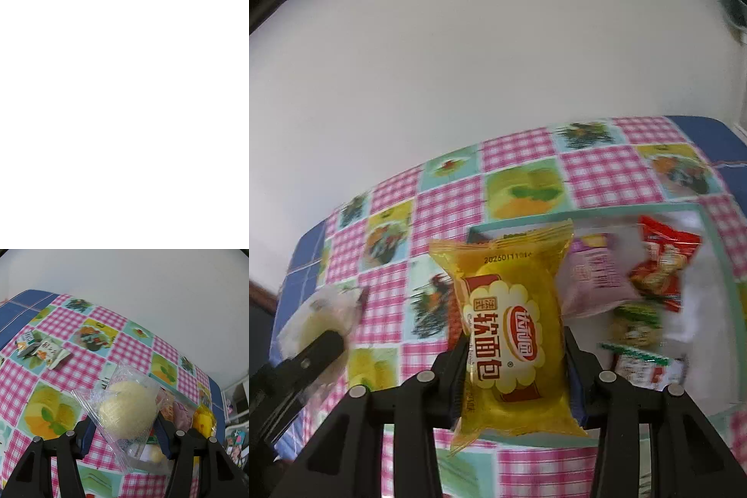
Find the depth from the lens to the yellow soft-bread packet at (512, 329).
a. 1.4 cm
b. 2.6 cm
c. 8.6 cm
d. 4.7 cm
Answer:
c. 8.6 cm
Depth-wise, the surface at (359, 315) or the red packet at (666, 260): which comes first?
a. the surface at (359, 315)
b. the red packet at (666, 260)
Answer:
b. the red packet at (666, 260)
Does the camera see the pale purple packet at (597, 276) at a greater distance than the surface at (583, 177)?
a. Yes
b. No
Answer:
b. No
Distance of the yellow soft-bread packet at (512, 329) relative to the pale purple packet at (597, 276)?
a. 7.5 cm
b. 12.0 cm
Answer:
b. 12.0 cm
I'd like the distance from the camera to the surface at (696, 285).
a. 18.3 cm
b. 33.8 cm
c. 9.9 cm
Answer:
a. 18.3 cm
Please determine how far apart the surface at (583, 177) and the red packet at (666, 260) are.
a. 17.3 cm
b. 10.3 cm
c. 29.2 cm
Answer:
a. 17.3 cm
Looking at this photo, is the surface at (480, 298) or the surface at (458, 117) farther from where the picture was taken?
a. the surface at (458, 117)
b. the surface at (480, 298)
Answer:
a. the surface at (458, 117)
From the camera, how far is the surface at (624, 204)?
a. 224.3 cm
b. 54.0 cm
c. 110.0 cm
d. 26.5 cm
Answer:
d. 26.5 cm
